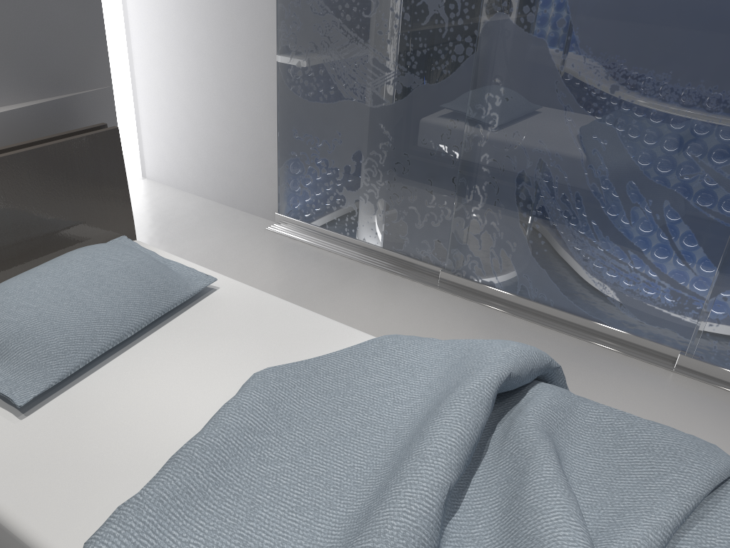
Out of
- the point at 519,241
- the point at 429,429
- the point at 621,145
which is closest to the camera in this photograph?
the point at 429,429

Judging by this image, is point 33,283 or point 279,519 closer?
point 279,519

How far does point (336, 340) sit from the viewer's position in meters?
1.83

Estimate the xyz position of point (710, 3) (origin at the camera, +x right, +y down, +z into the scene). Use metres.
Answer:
(1.11, -0.87, 2.04)

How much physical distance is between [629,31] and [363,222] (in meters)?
1.46

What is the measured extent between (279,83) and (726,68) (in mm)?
1933

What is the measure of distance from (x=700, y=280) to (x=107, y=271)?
6.83 ft

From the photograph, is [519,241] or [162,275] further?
[519,241]

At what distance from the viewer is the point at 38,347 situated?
5.14ft

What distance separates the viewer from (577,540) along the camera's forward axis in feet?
3.59

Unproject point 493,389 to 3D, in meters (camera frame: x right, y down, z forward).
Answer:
(0.29, 0.26, 1.42)

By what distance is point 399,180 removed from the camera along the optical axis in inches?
116

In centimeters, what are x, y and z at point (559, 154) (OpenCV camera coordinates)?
(76, -47, 248)

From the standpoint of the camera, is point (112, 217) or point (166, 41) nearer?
point (112, 217)

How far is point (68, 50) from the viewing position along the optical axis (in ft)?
7.11

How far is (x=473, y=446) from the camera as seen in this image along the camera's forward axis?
4.28 feet

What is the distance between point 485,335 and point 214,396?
1394 mm

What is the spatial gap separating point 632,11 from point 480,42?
1.84 feet

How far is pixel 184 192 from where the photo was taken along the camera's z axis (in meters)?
3.83

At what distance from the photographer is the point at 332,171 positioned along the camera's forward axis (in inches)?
124

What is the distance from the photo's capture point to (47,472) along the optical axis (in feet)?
4.41

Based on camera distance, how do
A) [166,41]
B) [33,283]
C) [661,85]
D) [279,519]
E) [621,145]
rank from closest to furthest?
1. [279,519]
2. [33,283]
3. [661,85]
4. [621,145]
5. [166,41]

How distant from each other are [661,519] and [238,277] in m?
2.16
